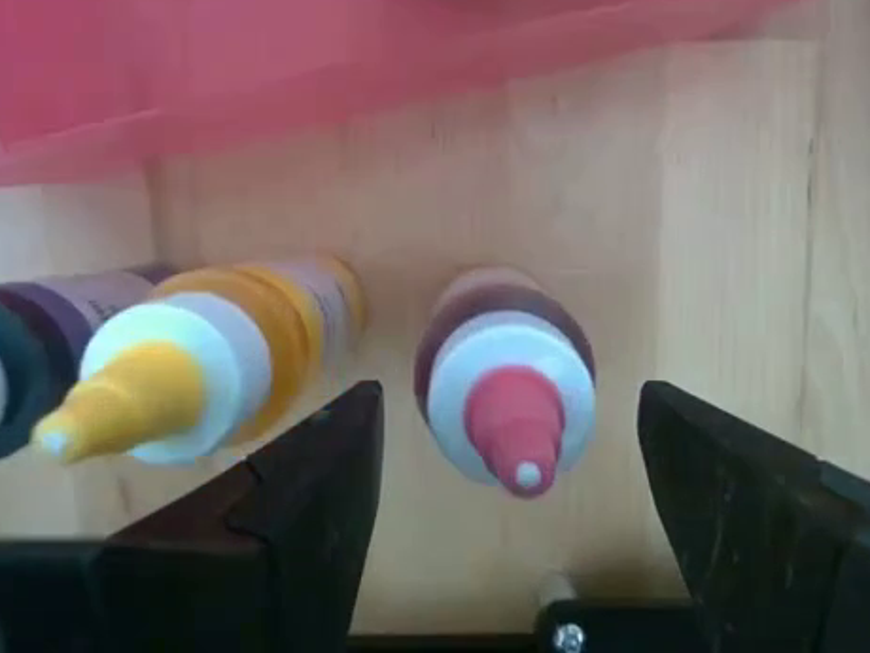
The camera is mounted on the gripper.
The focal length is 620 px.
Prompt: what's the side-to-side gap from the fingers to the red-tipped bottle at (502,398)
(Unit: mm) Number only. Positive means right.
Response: -5

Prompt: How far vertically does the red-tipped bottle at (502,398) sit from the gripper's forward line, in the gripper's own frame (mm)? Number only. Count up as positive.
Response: +14

